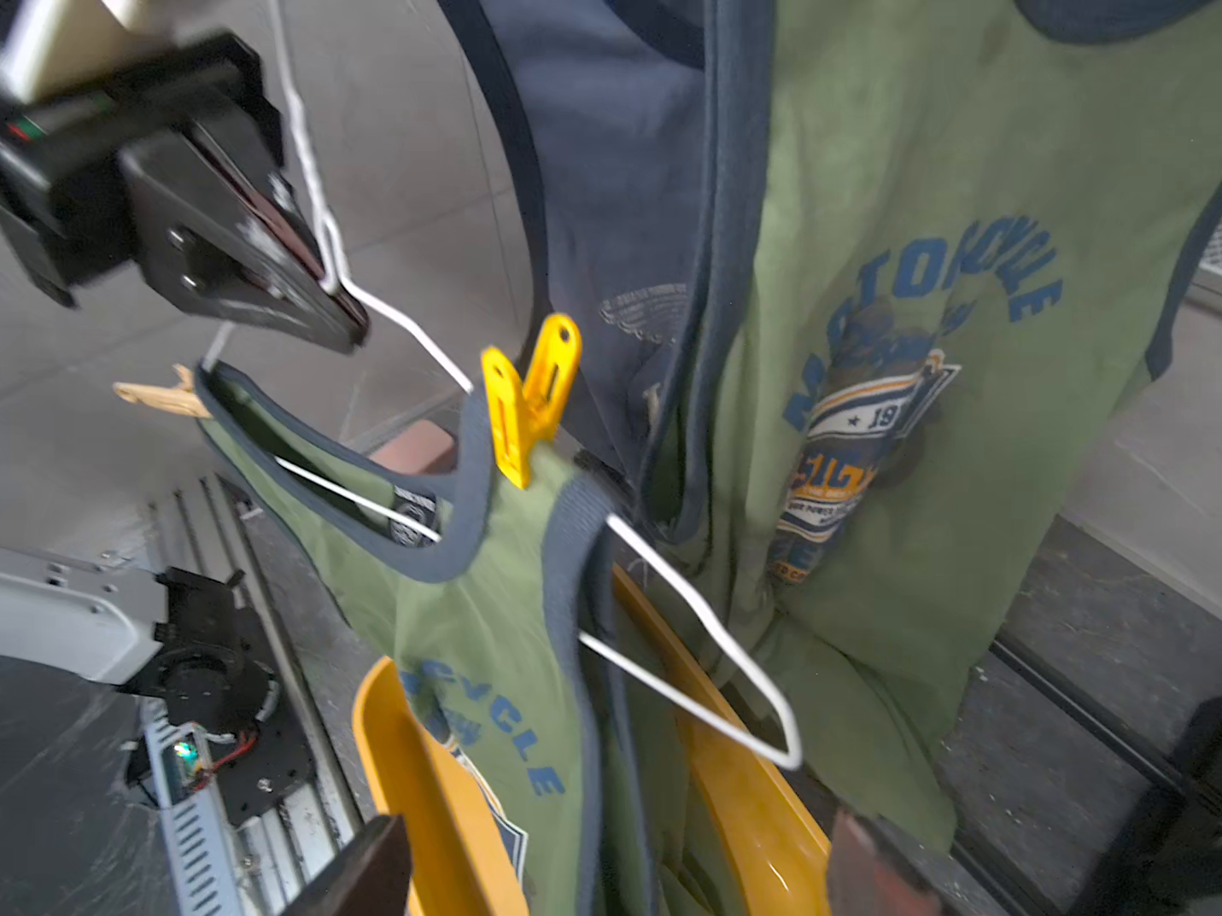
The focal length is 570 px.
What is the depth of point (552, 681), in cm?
22.3
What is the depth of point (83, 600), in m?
0.37
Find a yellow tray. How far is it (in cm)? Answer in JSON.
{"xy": [470, 915], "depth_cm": 42.5}
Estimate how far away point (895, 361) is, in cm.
29.4
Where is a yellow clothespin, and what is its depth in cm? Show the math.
Location: (528, 411)
Edge pixels: (484, 381), (563, 408)
Apparent size = sqrt((563 - 484)^2 + (408 - 381)^2) = 83 px
Actual size: about 2.5 cm
Distance from the camera = focal length * actual size / apparent size = 570 * 2.5 / 83 = 17.2 cm
